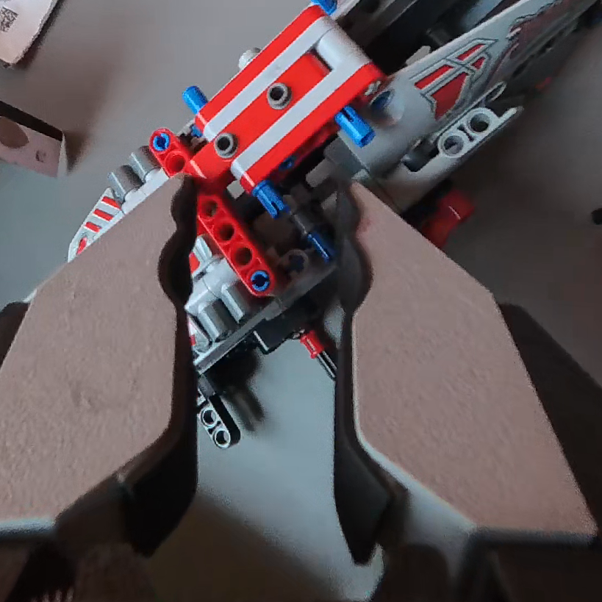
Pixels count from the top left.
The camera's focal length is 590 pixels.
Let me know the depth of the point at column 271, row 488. 212 mm
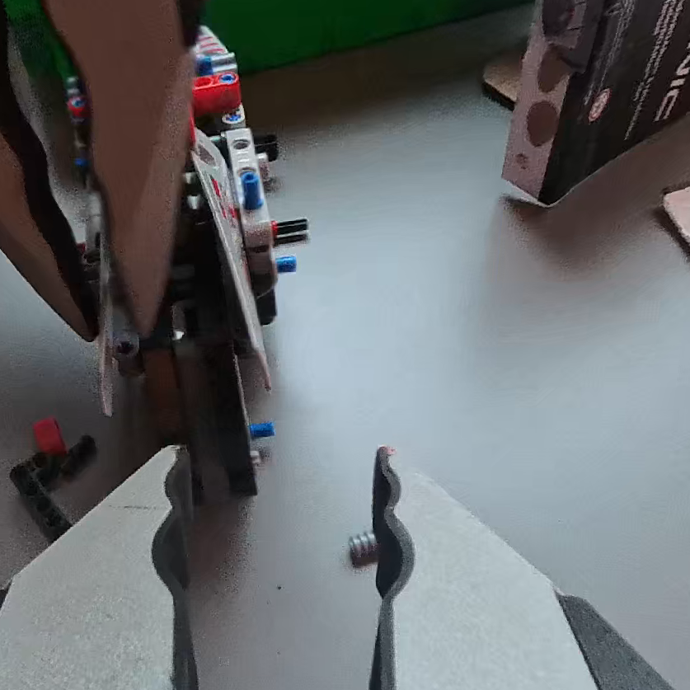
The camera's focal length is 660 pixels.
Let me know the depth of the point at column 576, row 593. 197 mm
